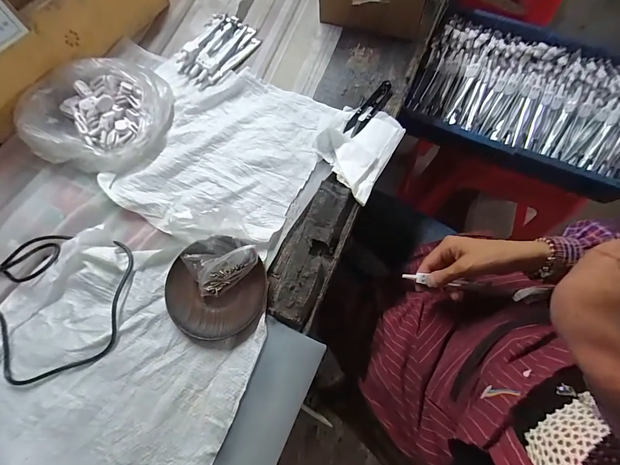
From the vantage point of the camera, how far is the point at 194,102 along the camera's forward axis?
1.518 feet

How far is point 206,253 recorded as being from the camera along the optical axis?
0.39 meters

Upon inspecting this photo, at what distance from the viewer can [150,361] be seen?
366 mm

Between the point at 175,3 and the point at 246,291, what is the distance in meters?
0.50

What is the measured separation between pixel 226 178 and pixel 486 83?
0.48m

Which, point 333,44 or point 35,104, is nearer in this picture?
point 35,104

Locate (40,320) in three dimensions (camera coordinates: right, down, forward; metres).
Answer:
(-0.312, 0.103, 0.378)

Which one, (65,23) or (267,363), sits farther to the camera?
(65,23)

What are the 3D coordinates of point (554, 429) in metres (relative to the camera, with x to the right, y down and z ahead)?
(0.171, 0.138, 0.228)

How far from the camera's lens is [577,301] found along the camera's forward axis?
9.1 cm

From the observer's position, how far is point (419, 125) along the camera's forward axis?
57.0 centimetres

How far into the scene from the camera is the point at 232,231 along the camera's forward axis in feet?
1.34

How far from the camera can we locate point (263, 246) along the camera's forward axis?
0.41 metres

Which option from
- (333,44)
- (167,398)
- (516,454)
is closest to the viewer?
(516,454)

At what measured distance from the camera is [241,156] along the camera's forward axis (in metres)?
0.44

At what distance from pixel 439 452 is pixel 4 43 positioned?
0.71 meters

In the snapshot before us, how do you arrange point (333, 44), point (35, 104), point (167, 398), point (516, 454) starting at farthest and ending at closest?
point (333, 44), point (35, 104), point (167, 398), point (516, 454)

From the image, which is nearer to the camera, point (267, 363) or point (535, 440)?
point (535, 440)

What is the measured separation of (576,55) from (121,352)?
0.88m

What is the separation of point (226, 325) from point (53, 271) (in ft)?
0.70

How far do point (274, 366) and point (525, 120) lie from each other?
0.57 m

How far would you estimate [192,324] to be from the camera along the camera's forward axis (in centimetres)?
36.5

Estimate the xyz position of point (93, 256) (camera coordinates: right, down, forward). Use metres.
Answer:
(-0.254, 0.029, 0.383)
